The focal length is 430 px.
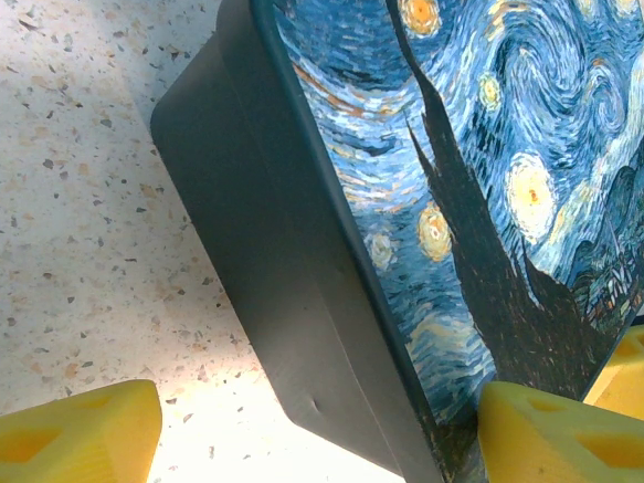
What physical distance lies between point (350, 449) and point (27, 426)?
0.080 metres

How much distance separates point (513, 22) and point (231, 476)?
156 millimetres

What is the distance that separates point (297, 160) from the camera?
0.075 m

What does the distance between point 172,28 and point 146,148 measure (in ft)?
0.136

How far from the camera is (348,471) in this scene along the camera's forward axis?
0.536 feet

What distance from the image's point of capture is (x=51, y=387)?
109mm

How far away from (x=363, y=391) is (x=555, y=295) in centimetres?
6.1

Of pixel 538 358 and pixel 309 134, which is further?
pixel 538 358

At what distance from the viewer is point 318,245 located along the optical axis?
0.081m

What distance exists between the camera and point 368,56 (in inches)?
3.18

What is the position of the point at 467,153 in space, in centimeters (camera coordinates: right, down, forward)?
(3.3, -2.0, 9.7)

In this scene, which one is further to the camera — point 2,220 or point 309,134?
point 2,220

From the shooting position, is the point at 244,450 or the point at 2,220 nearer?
the point at 2,220

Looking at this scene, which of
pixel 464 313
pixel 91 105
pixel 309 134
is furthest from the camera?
pixel 91 105

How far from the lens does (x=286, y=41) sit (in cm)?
7.0

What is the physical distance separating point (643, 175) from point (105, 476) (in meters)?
0.189

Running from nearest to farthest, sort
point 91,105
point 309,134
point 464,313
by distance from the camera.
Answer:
point 309,134, point 464,313, point 91,105

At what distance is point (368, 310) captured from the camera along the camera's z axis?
79 mm

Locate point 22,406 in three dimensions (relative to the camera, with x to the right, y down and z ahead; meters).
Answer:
(-0.076, 0.042, 0.106)

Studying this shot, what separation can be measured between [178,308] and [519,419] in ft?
0.318

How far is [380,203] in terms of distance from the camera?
80 mm

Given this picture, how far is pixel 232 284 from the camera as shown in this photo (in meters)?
0.131

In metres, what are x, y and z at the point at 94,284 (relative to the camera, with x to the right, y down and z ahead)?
(-0.063, 0.012, 0.117)
